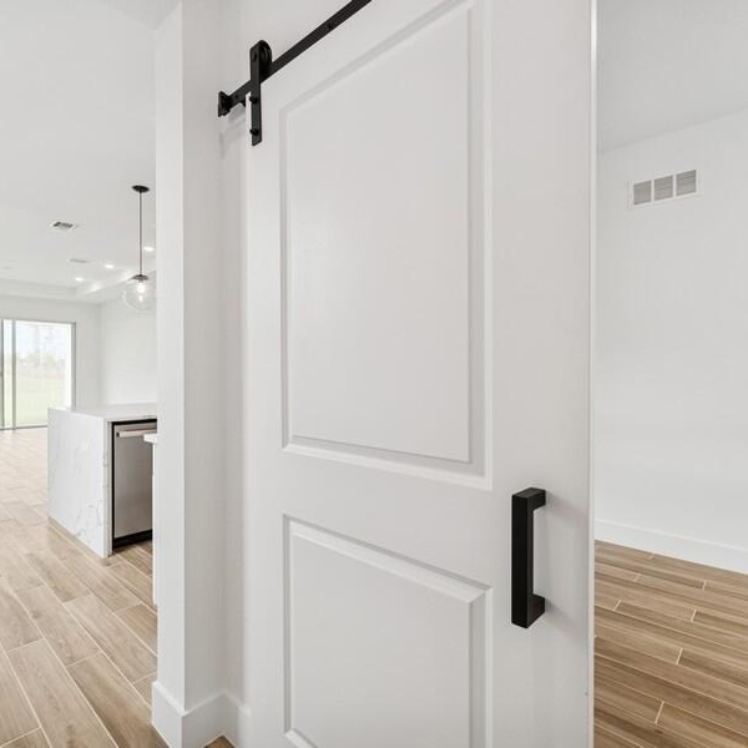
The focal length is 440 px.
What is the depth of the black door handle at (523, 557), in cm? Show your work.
Endpoints: (528, 488), (528, 628)
Real size ≈ 23.7 cm
Size in pixels = 628 - 488 = 140 px
Depth = focal length * real size / size in pixels = 440 * 23.7 / 140 = 74.5 cm
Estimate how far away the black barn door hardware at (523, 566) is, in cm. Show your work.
Endpoints: (528, 488), (528, 628)
Real size ≈ 23.7 cm
Size in pixels = 628 - 488 = 140 px
Depth = focal length * real size / size in pixels = 440 * 23.7 / 140 = 74.5 cm
